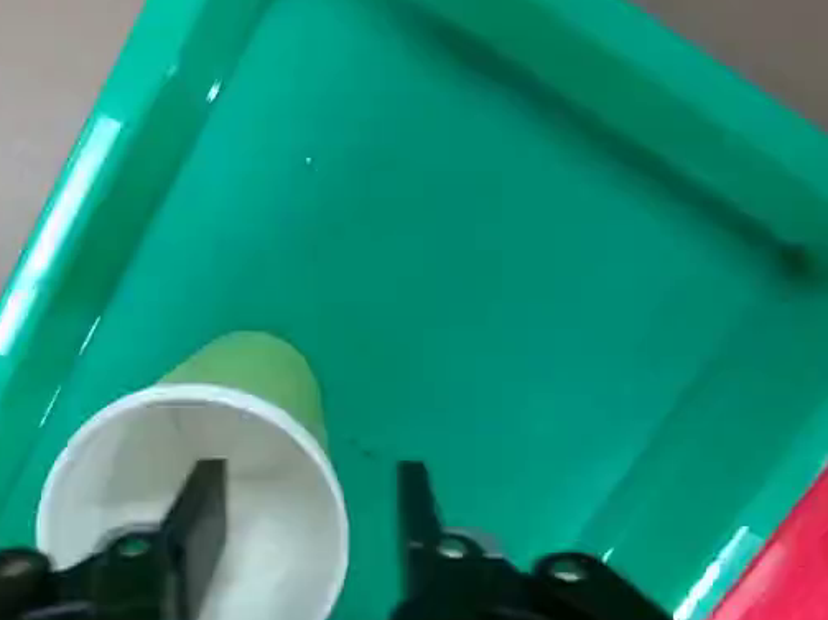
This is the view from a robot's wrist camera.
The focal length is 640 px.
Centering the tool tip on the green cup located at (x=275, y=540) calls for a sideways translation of 11 mm left.
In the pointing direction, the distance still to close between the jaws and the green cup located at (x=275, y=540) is 8 mm.
